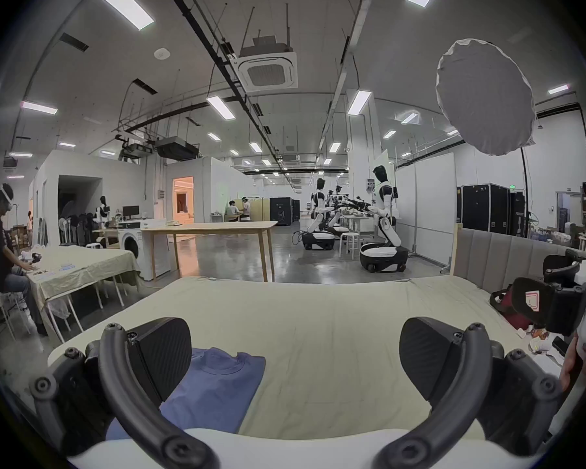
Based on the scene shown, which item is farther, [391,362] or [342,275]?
[342,275]

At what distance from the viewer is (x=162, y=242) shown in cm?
233.0

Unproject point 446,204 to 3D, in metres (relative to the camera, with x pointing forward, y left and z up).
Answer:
(2.145, -2.315, 0.434)

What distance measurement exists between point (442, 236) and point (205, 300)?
3.132 meters

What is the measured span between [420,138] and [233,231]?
977.8 centimetres

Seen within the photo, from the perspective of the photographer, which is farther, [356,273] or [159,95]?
[159,95]

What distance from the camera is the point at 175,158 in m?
5.880

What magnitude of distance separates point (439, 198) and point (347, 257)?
194.4cm

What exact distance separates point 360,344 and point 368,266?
2.093 m

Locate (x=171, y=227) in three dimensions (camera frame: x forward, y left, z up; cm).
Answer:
(204.1, 155.8, 8.3)

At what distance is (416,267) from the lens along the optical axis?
245.2cm

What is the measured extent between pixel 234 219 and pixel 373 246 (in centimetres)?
523.9

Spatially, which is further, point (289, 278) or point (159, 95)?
point (159, 95)

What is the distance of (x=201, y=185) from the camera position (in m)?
6.493

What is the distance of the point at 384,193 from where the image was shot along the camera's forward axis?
2.259 m

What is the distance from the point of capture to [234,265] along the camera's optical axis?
3143 mm

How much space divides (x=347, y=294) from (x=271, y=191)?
780.1 cm

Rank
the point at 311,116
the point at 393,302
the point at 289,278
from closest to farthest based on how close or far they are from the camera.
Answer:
1. the point at 393,302
2. the point at 289,278
3. the point at 311,116

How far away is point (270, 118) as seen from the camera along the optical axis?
7049 millimetres

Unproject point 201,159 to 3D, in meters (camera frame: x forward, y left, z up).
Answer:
(6.373, 3.634, 2.959)

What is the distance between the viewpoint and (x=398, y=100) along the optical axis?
194.10 inches

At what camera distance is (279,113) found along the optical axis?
6647 mm

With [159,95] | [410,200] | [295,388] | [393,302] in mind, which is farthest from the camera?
[159,95]
